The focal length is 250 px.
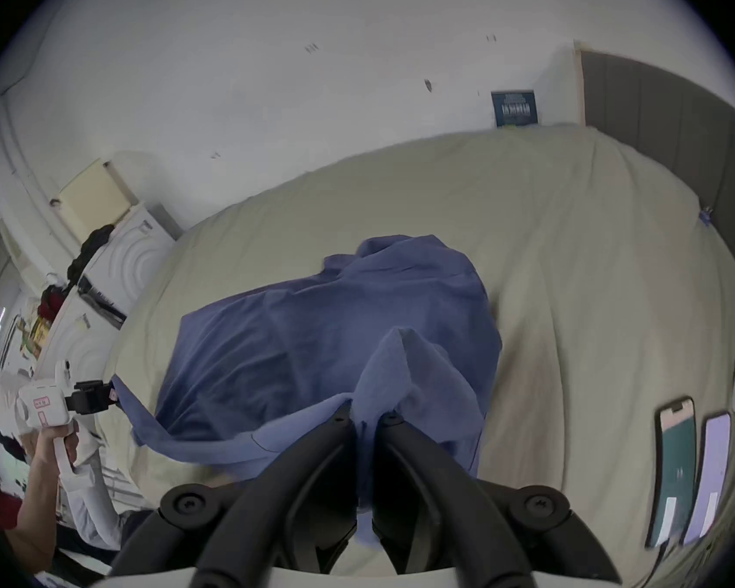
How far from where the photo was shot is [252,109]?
0.753 meters

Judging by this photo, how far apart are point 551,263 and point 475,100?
76.7 cm

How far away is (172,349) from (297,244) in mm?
413

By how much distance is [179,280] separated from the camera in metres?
0.714

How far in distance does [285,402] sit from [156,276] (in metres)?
1.147

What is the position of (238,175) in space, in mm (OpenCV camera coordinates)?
(-621, -576, 1006)

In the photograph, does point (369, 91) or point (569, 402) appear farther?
point (369, 91)

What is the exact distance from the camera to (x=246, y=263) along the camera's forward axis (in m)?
0.572

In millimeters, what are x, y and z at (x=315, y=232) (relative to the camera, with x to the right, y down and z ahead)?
(-115, -137, 533)

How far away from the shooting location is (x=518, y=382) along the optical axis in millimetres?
215

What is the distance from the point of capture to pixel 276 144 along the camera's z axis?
881mm

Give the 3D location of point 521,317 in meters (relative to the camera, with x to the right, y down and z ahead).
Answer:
(0.181, 0.026, 0.255)

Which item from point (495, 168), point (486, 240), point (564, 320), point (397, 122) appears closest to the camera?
point (564, 320)

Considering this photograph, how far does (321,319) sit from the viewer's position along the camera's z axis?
32.8cm

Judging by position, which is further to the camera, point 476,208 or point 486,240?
point 476,208

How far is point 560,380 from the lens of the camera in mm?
196

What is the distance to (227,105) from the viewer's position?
72.7cm

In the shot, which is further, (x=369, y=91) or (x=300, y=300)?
(x=369, y=91)

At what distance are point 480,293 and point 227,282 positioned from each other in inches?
21.79

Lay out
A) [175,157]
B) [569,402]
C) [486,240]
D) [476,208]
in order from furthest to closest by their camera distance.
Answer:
[175,157] → [476,208] → [486,240] → [569,402]

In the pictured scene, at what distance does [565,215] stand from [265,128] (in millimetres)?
1063

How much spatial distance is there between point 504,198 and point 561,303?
239 millimetres

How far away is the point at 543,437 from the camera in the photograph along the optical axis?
0.171 metres
